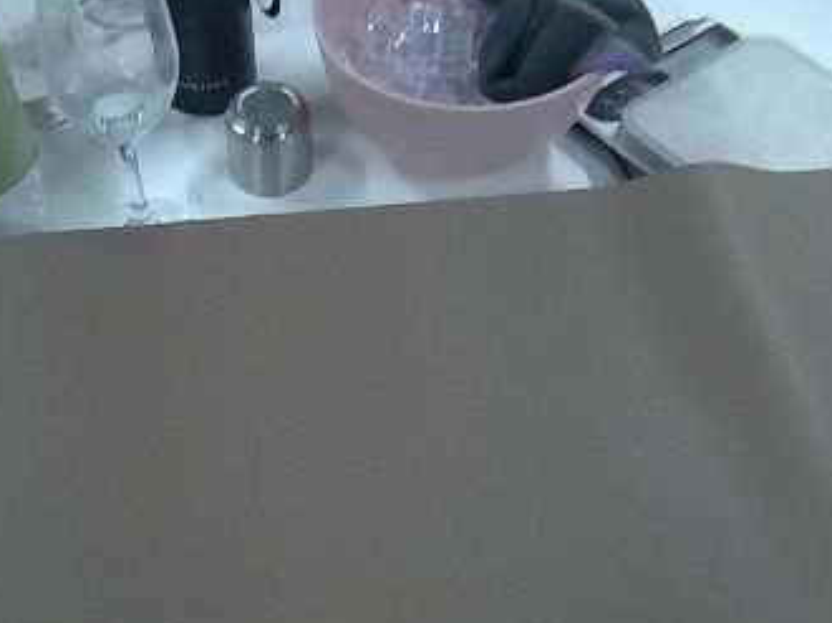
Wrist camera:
How wide is the grey steel jigger from the gripper's point of view? Report lengths in meters. About 0.054 m
How far away from the viewer does the grey steel jigger sit? Report lengths in meters. About 0.750 m
